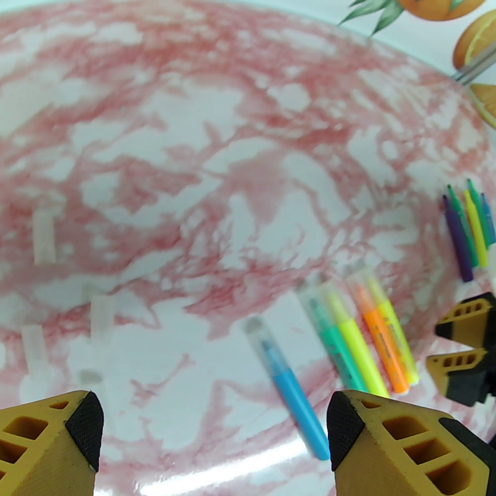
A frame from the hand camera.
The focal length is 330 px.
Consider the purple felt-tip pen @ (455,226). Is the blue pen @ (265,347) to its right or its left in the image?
left
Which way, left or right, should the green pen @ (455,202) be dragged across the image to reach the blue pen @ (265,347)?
left
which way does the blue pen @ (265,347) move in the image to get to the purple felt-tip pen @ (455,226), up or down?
up
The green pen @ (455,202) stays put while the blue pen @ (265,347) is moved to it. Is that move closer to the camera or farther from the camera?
farther
